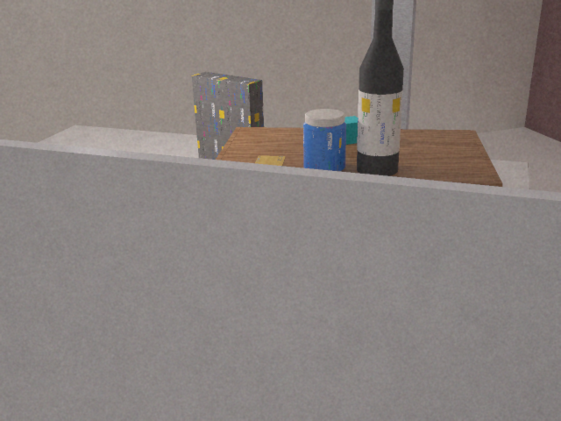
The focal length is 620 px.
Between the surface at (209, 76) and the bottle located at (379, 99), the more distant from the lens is the surface at (209, 76).
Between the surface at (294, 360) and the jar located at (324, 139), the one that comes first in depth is the surface at (294, 360).
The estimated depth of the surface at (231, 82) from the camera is 1535 millimetres.
